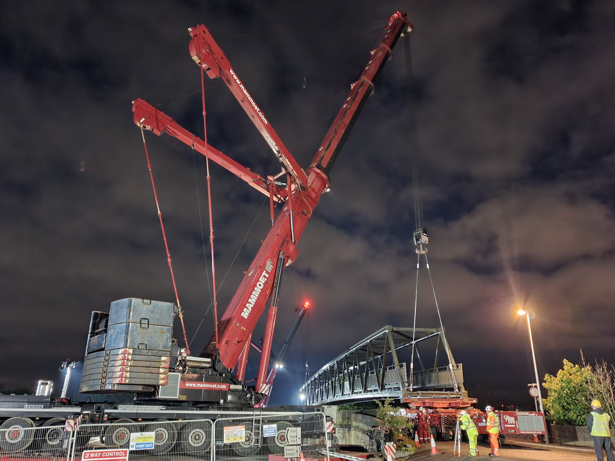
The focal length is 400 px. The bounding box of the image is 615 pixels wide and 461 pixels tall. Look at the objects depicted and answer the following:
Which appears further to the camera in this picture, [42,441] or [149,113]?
[149,113]

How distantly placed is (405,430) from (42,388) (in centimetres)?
1294

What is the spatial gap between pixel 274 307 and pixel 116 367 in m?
5.70

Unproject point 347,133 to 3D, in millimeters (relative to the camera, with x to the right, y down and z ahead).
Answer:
(1981, -4800, 20047)

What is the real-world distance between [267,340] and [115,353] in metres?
5.14

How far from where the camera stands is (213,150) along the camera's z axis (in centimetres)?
1551

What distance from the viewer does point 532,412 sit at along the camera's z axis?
57.6 ft

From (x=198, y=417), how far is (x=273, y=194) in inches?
337

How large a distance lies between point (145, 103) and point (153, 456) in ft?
36.0

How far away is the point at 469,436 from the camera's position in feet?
42.4

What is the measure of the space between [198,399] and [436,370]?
16479mm

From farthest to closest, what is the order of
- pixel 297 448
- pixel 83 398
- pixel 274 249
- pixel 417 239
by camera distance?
1. pixel 417 239
2. pixel 274 249
3. pixel 83 398
4. pixel 297 448

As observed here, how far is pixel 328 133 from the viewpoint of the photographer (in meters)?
19.7

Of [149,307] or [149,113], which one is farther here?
[149,113]

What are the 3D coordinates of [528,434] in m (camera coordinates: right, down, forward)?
(9.61, 8.88, 17.59)

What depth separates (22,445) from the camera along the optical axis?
33.3 feet

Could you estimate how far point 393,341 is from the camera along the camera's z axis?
81.8 ft

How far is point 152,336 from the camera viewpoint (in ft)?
37.8

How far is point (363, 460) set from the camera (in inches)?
423

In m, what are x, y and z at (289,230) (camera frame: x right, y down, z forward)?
(-0.72, 0.00, 16.17)

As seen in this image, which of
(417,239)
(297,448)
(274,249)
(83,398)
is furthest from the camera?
(417,239)

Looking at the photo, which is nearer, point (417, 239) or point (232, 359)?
point (232, 359)

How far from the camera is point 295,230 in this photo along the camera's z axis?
16.7m
